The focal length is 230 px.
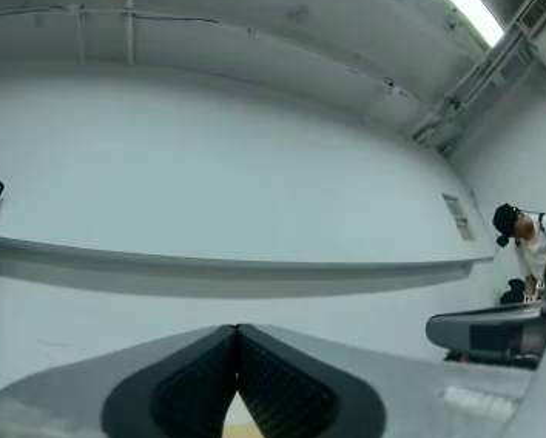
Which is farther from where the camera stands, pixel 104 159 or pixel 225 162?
pixel 225 162

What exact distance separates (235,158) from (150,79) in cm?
92.9

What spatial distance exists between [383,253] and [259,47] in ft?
5.586

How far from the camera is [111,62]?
1.296 meters

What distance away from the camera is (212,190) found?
3.749ft

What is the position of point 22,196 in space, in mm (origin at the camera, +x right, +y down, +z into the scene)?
(-1136, -87, 687)

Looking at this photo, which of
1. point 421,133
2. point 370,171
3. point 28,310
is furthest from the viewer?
point 421,133

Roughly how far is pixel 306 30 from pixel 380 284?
2.012 meters

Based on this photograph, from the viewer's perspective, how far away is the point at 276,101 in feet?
5.905

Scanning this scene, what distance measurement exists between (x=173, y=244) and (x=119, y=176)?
1.470 feet

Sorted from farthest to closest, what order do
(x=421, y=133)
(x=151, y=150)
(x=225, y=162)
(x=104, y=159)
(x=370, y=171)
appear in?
(x=421, y=133) > (x=370, y=171) > (x=225, y=162) > (x=151, y=150) > (x=104, y=159)

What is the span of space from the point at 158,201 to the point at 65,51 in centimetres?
162.0

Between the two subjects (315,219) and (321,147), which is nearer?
(315,219)

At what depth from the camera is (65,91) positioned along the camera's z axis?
1014 millimetres

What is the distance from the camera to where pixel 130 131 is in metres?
1.094

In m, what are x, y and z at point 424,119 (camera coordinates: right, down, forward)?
(1.725, -1.060, 2.316)

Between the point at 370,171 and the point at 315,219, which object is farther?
the point at 370,171

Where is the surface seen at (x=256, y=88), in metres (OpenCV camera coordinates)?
(-0.106, -1.096, 1.787)

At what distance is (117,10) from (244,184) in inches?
58.01

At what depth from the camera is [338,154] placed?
175.8 cm

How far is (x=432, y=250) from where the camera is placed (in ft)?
5.655

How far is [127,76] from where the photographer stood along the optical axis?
1.288 metres

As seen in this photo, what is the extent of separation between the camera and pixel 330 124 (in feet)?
6.390
